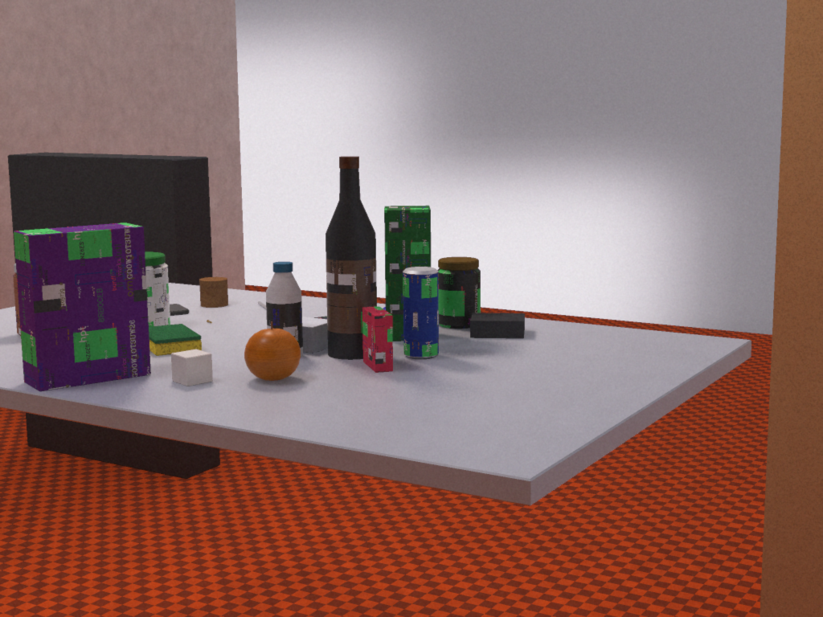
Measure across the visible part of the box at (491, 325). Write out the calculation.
True size ≈ 8.7 cm
Endpoints: (470, 325), (524, 326)
Size in the image = √((524 − 470)² + (326 − 325)²) = 54 px
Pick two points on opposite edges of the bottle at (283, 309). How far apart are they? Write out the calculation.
True size ≈ 5.3 cm
Endpoints: (266, 309), (301, 309)
Size in the image = 301 − 266 = 35 px
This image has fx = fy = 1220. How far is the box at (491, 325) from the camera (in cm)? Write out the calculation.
Depth = focal length × true size / size in the image = 1220 × 8.7 / 54 = 196.6 cm
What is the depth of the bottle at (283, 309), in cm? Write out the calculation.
Depth = focal length × true size / size in the image = 1220 × 5.3 / 35 = 184.7 cm
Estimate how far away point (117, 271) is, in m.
1.690
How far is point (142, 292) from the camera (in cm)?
171.6
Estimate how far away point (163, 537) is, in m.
3.443
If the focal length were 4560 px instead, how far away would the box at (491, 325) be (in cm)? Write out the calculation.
Depth = focal length × true size / size in the image = 4560 × 8.7 / 54 = 734.7 cm
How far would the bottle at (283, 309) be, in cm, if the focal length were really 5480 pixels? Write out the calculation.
Depth = focal length × true size / size in the image = 5480 × 5.3 / 35 = 829.8 cm
